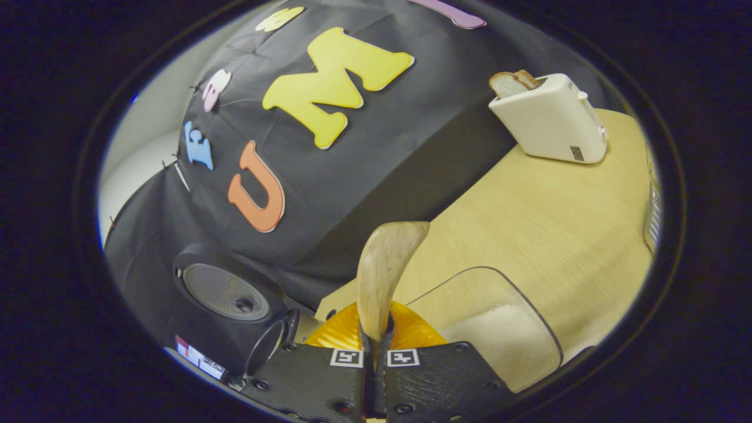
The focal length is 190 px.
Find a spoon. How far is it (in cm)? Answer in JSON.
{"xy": [385, 264], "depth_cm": 9.1}
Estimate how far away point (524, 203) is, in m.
0.28
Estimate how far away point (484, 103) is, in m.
0.33
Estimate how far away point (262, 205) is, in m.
0.65
